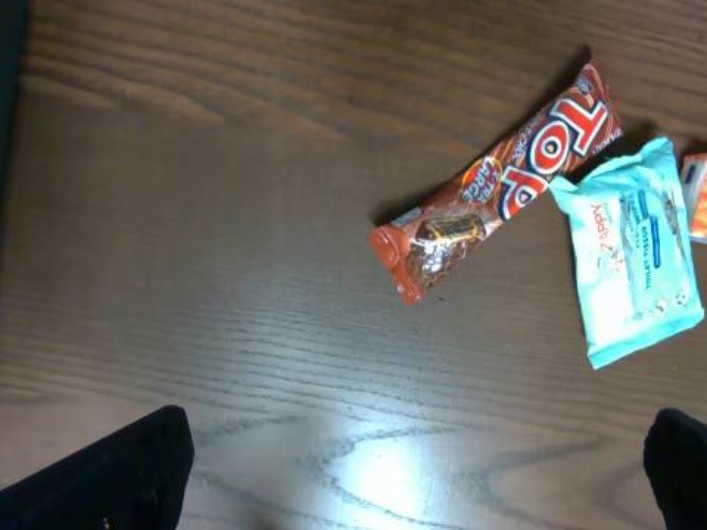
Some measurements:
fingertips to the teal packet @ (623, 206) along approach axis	19.6 cm
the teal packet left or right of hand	Right
